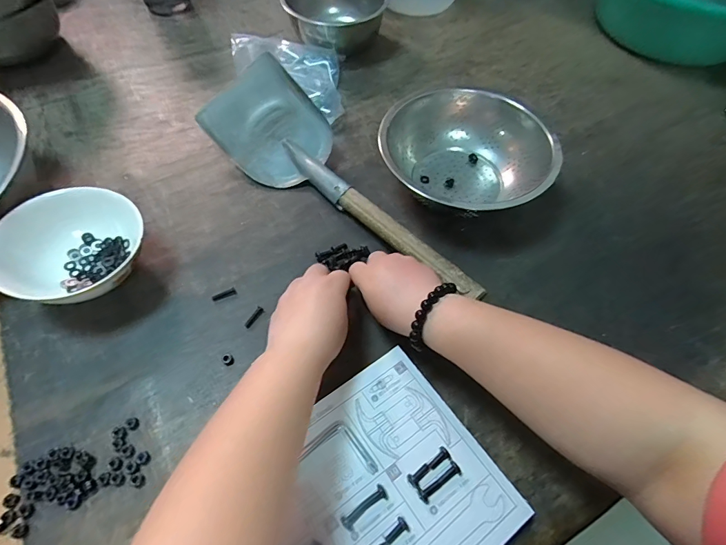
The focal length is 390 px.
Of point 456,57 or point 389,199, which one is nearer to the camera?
point 389,199

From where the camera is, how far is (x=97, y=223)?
43.8cm

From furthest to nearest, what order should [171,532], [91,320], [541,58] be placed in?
[541,58] > [91,320] > [171,532]

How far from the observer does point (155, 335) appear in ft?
1.30

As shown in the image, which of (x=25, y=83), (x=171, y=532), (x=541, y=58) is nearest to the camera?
(x=171, y=532)

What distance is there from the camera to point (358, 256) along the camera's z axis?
448 millimetres

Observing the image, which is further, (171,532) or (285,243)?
(285,243)

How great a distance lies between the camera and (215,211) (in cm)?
48.8

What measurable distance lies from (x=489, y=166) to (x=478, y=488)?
39.5 centimetres

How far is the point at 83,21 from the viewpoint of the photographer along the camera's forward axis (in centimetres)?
70.2

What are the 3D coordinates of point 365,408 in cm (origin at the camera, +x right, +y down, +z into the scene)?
(0.2, 12.0, 34.7)

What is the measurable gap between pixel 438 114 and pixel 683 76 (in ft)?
1.40

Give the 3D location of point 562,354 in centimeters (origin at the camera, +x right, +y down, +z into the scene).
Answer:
(14.2, 5.8, 28.1)

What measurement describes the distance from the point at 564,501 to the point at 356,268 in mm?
273

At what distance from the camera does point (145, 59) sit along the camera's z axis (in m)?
0.65

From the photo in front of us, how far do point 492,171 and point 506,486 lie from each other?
38.1 centimetres

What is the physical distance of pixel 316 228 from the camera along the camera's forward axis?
1.578ft

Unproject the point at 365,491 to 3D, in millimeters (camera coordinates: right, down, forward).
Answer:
(2, 174, 313)

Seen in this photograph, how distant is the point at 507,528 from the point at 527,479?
0.179 feet

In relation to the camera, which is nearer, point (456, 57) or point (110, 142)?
point (110, 142)

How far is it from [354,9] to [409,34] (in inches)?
4.14

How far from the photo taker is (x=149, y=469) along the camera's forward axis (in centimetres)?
33.4

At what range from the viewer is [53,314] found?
0.40 m
